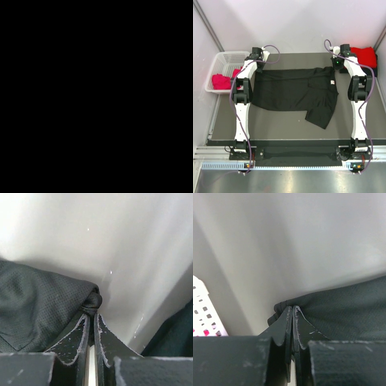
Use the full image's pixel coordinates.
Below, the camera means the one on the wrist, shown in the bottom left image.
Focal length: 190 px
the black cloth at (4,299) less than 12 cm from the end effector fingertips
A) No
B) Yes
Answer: B) Yes
